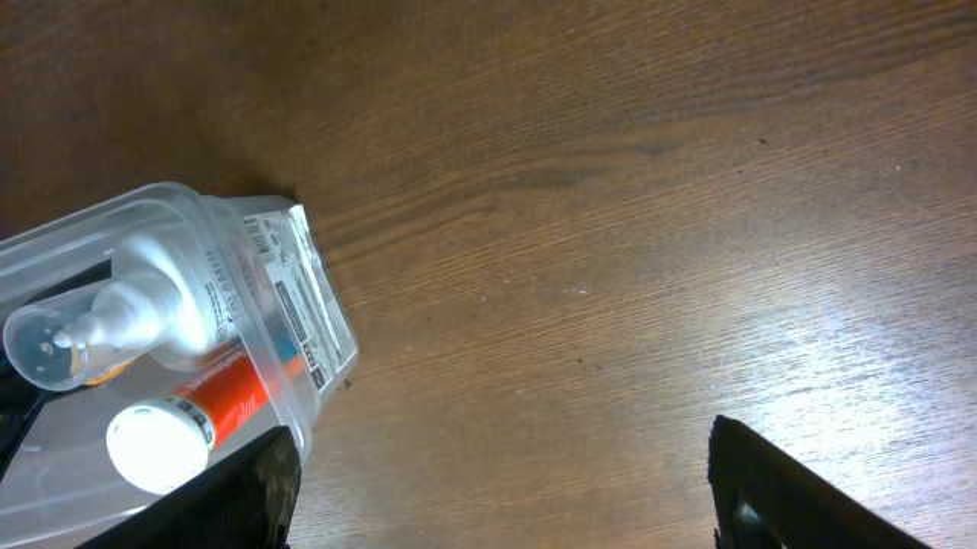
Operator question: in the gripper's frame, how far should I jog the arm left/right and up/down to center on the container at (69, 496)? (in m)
0.309 m to the left and 0.232 m down
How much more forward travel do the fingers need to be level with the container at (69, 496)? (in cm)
18.9 cm
